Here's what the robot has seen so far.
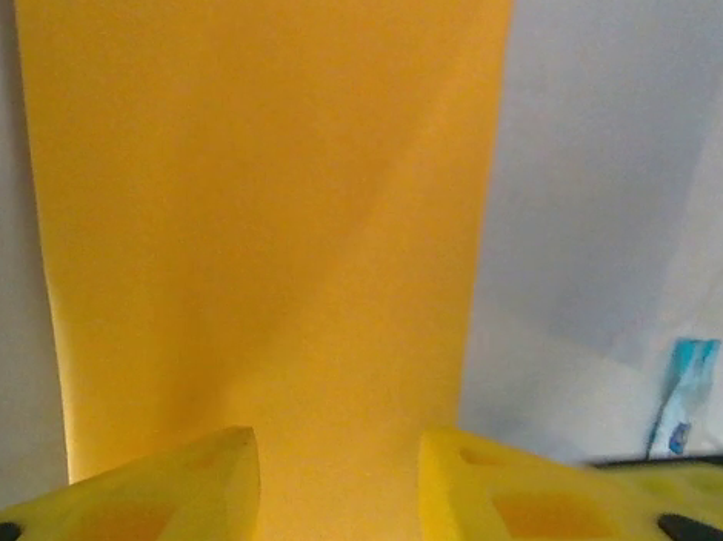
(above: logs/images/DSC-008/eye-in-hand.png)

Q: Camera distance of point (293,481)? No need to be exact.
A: Looks like 122 mm.
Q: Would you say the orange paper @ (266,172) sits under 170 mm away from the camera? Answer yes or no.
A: yes
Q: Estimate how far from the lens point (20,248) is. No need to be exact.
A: That's 71 mm.
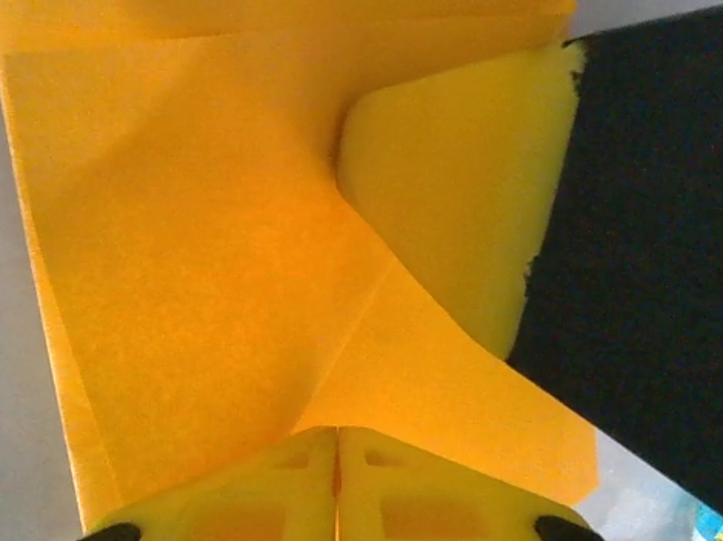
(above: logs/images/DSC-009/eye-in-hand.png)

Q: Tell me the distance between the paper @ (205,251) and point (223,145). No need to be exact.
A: Just about 15 mm.
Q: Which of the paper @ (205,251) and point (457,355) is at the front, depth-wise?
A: Should be the paper @ (205,251).
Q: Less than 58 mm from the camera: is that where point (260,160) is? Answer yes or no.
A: no
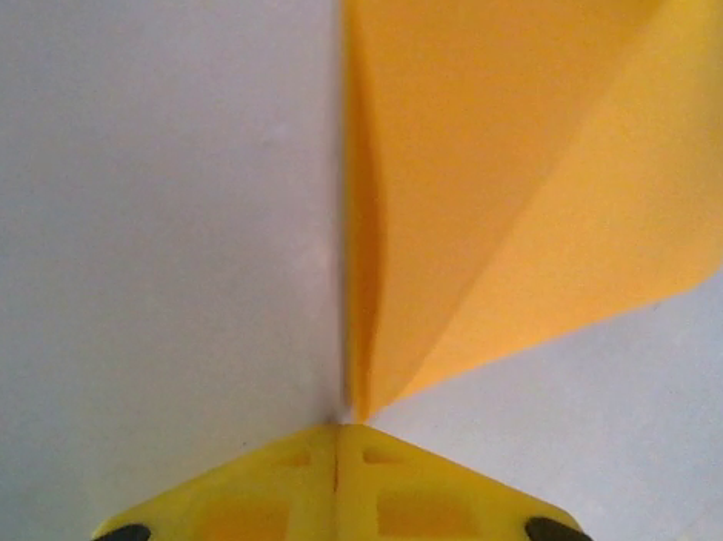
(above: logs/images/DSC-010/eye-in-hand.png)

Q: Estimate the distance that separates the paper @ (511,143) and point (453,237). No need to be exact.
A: They're about 16 mm apart.
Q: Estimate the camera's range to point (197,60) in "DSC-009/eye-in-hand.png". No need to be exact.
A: 74 mm, roughly.
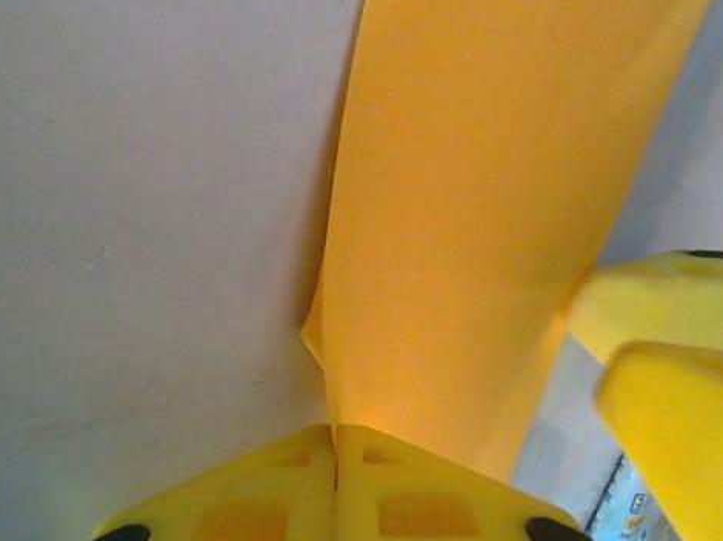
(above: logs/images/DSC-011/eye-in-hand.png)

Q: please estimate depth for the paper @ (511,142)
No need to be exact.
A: About 104 mm from the camera.
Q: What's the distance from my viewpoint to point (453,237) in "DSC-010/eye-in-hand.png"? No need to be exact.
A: It's about 92 mm away.
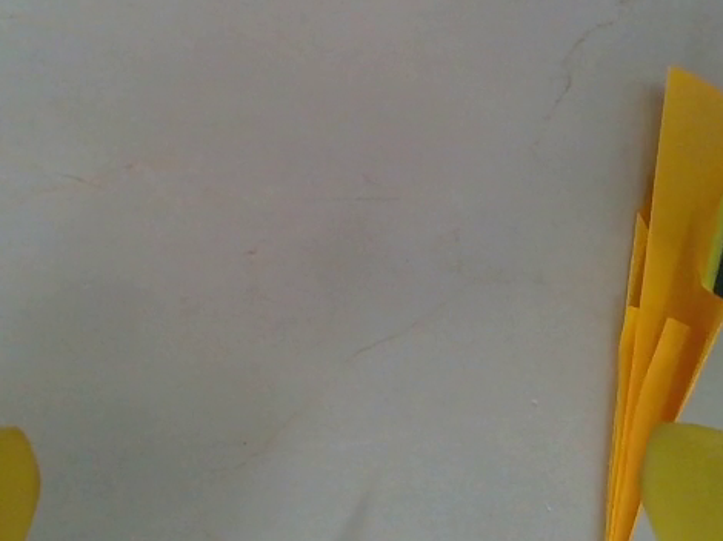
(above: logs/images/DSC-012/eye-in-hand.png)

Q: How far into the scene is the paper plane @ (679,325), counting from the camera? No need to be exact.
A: I'd say 242 mm.
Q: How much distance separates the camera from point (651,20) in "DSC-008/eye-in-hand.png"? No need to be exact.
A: The depth is 174 mm.
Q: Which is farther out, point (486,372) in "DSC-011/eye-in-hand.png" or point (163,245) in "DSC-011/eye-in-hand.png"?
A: The more distant is point (486,372) in "DSC-011/eye-in-hand.png".
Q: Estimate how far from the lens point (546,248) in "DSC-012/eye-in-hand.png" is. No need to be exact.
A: I'd estimate 225 mm.
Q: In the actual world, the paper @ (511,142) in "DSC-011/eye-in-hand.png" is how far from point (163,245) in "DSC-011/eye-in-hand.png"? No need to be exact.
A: Around 65 mm, point to point.
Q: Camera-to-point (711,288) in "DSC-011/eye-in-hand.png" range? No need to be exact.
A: 140 mm from the camera.
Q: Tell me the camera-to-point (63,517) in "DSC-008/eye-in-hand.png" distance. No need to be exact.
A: I'd estimate 65 mm.
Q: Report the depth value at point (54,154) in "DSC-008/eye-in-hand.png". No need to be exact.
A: Close to 70 mm.
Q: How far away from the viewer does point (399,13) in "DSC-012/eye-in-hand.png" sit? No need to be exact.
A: I'd say 206 mm.
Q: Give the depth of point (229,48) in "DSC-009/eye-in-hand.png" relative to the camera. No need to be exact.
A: Close to 76 mm.
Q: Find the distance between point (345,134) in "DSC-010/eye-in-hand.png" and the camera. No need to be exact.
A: 75 mm, roughly.
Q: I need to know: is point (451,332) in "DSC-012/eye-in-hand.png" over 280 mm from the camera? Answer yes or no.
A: no
